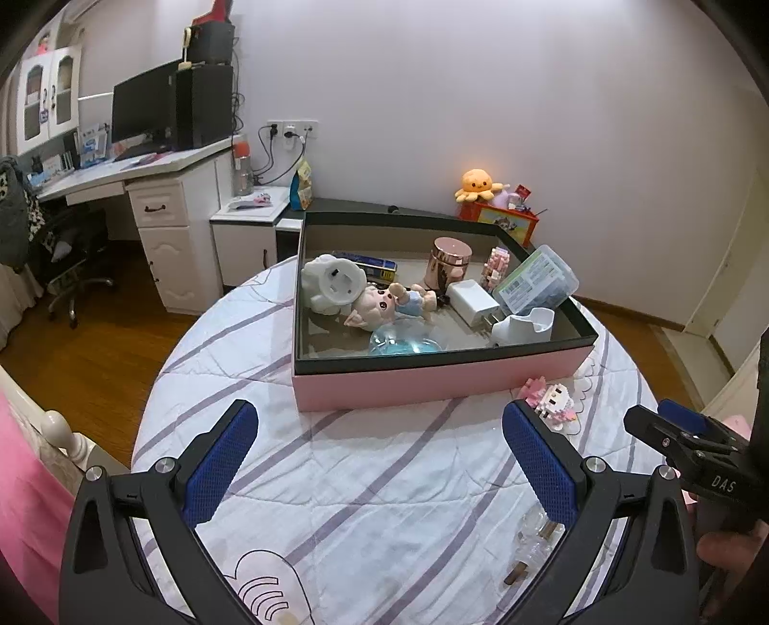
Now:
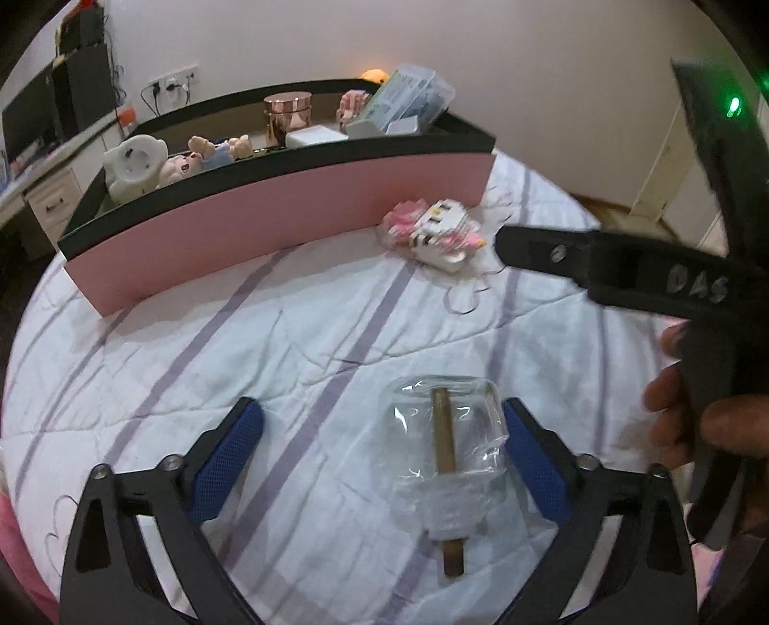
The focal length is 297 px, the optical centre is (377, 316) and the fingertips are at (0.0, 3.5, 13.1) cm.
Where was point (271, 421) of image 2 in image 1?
[452, 514]
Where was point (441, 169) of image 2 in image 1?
[561, 358]
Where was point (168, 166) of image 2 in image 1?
[368, 298]
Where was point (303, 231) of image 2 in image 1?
[471, 390]
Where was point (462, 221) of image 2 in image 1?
[566, 403]
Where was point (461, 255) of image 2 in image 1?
[561, 425]
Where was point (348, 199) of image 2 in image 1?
[504, 376]
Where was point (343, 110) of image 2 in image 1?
[491, 269]
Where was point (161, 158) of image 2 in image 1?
[362, 288]
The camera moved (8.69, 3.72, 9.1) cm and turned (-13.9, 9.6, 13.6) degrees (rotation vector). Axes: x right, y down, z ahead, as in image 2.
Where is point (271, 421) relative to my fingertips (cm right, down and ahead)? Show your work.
Same point in image 1: (452, 514)
Lens distortion: too large to triangulate
Estimated depth ~ 10.5 cm
Right of the camera ~ -4.1 cm
Down from the camera ~ 4.1 cm
From the fingertips = (right, down, depth) - fingertips = (-4.1, 4.1, 10.5) - (0.0, 3.5, 13.1) = (-4.1, 0.6, -2.6) cm
Would closing now pinch that exact spot? maybe
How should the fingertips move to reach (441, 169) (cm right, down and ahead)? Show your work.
Same point in image 1: (561, 358)
Lens distortion: too large to triangulate
Estimated depth ~ 17.2 cm
Right of the camera ~ 4.1 cm
Down from the camera ~ -9.5 cm
From the fingertips = (right, down, depth) - fingertips = (4.1, -9.5, 17.2) - (0.0, 3.5, 13.1) = (4.1, -13.0, 4.1) cm
Would closing now pinch that exact spot? no
